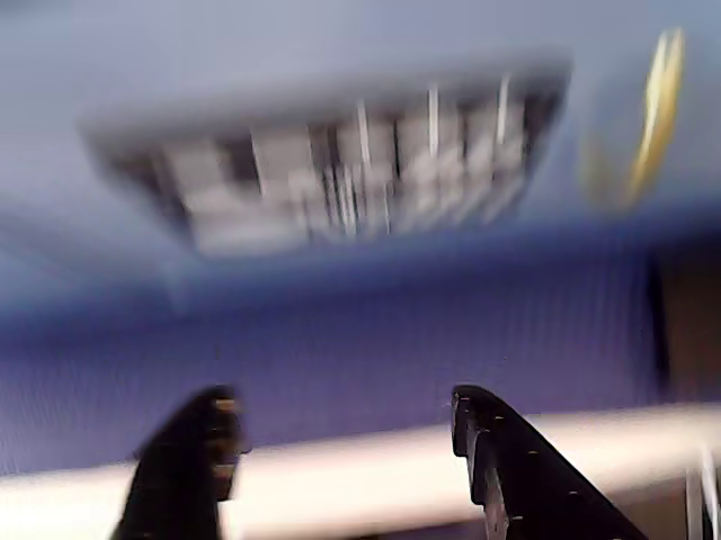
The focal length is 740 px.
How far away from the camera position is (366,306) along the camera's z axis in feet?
1.88

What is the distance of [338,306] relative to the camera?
574 millimetres
